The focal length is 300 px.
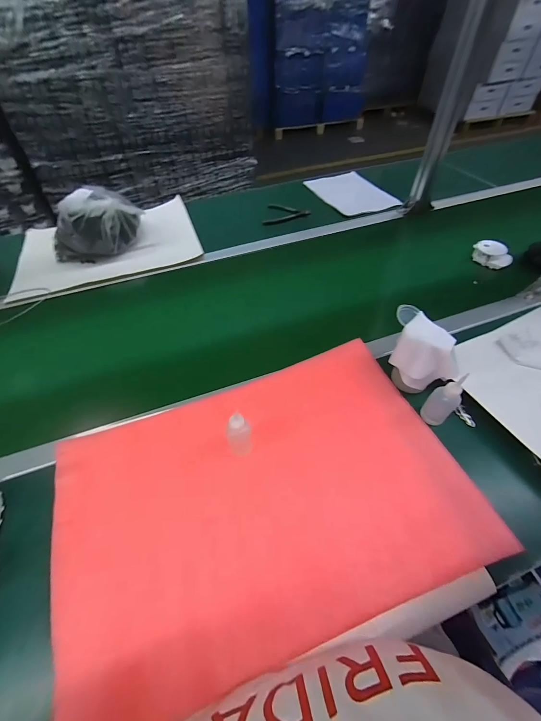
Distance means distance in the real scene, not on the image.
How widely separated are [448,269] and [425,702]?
2.750 ft

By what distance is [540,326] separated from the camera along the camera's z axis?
578mm

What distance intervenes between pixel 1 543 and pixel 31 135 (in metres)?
2.080

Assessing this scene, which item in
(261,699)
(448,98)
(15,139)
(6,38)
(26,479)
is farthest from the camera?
(15,139)

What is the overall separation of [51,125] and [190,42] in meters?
0.789

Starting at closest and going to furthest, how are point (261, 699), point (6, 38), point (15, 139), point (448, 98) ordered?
1. point (261, 699)
2. point (448, 98)
3. point (6, 38)
4. point (15, 139)

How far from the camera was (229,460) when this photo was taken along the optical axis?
0.441m

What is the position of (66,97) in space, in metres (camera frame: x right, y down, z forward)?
(-0.989, -1.273, 1.454)

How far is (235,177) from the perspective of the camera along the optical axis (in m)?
1.927

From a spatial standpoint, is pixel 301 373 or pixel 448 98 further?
pixel 448 98

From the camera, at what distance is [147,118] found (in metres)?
1.587

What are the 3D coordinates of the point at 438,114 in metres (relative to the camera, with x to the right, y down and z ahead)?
(0.414, -0.607, 0.741)

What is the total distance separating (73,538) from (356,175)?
1.288 meters

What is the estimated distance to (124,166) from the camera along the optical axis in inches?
67.76

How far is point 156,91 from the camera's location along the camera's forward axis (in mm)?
1521

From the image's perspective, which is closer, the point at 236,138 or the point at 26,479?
the point at 26,479

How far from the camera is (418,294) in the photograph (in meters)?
0.778

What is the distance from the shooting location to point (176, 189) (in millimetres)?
1873

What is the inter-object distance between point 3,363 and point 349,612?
104.6cm

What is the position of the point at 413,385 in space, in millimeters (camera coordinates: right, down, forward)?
(226, 39, 473)

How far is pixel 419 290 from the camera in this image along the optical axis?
79.0cm

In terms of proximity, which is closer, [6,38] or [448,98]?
[448,98]

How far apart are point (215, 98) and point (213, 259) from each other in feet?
4.546
